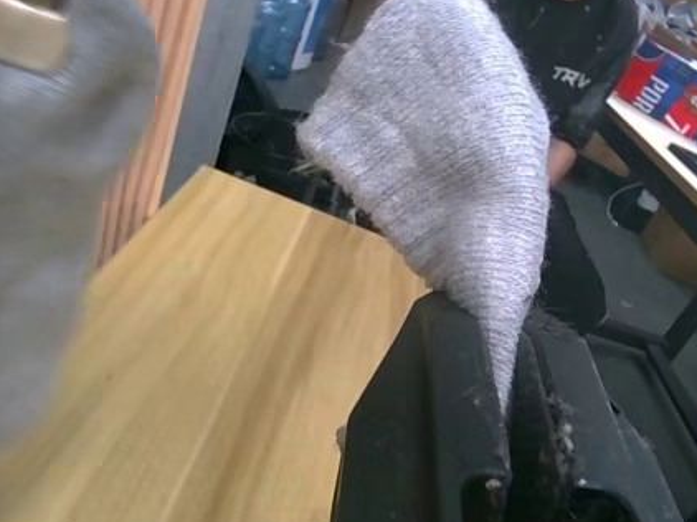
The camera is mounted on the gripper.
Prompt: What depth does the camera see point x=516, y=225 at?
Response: 0.080 m

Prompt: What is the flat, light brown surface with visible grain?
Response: It is a wooden tabletop.

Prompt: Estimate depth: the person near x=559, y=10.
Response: 0.999 m

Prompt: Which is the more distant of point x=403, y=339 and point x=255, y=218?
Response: point x=255, y=218

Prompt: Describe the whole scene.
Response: A black gripper pinches a piece of light grey knitted fabric near a wooden tabletop. Another grey item, blurred and close to the camera, fills the left edge. Behind them, a person in dark clothes is partly in view in a cluttered room with boxes and a second table.

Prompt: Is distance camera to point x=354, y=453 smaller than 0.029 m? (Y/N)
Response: N

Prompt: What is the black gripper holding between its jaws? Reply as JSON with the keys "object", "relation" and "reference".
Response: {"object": "grey knitted fabric", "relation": "held between", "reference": "black gripper jaws"}

